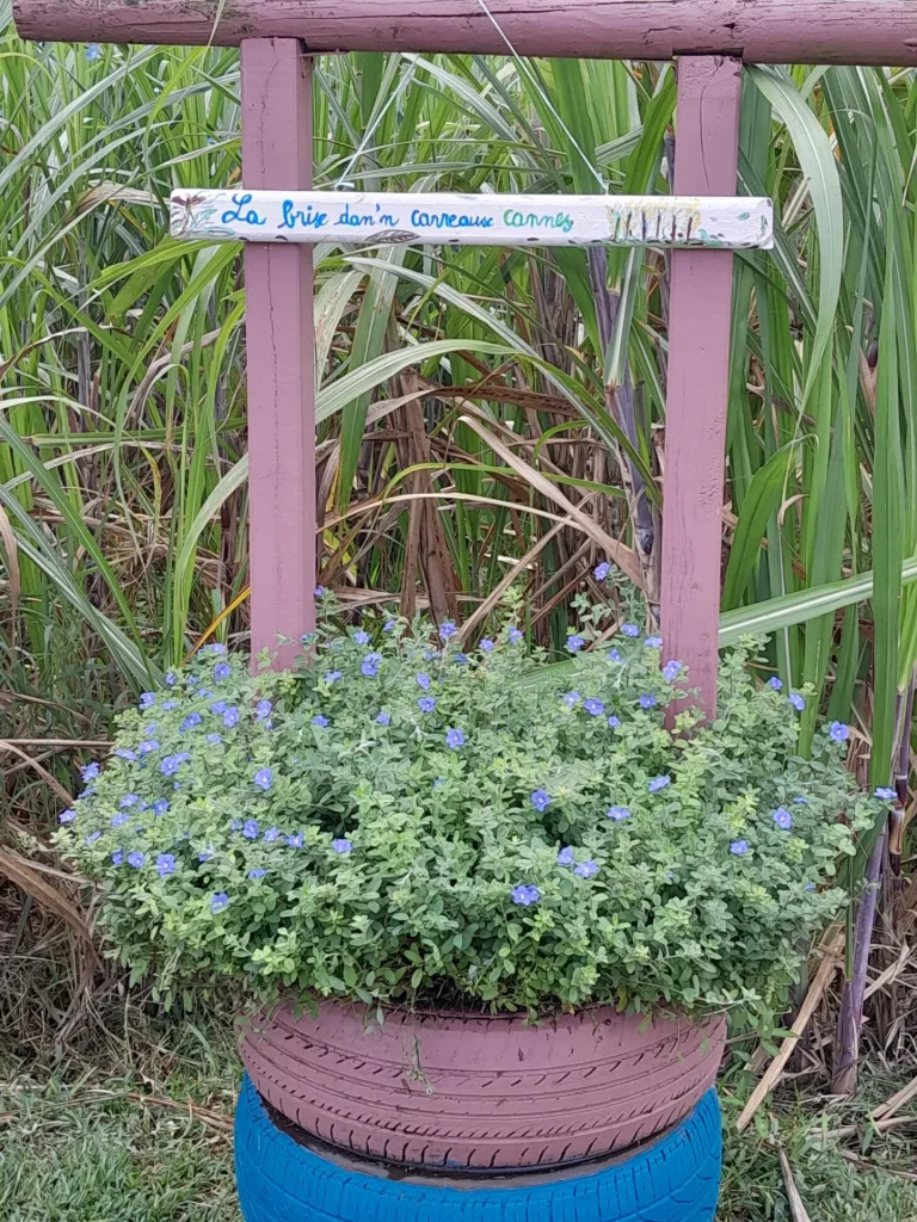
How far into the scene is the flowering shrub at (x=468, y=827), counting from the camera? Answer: Approximately 240.7 cm.
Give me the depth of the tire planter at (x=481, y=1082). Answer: Depth: 230.1 cm.
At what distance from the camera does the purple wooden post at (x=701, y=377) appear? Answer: Roughly 253.1 cm.
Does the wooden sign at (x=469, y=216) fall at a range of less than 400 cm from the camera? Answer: yes
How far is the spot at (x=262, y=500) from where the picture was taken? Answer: Roughly 262.9 cm.
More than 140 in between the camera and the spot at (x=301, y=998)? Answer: no
